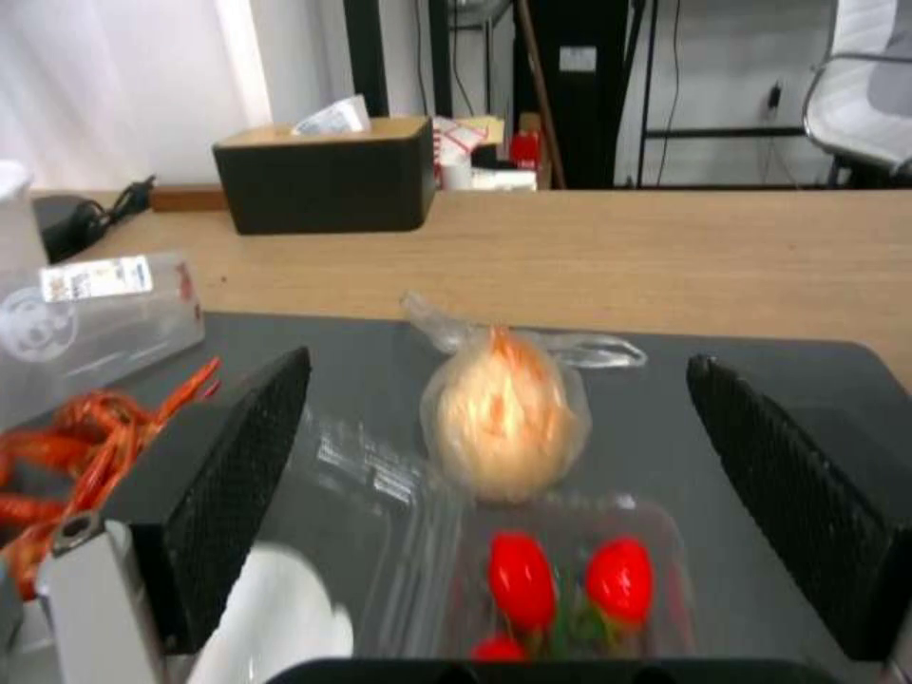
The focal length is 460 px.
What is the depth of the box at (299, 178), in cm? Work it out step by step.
True span ≈ 23.7 cm
Edge pixels: (221, 182), (433, 172)
Span in the image = √((433 − 221)² + (182 − 172)²) = 212 px
Depth = focal length × true span / span in the image = 460 × 23.7 / 212 = 51.4 cm
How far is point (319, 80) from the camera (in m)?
0.700
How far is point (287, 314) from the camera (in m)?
0.405
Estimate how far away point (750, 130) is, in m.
2.343
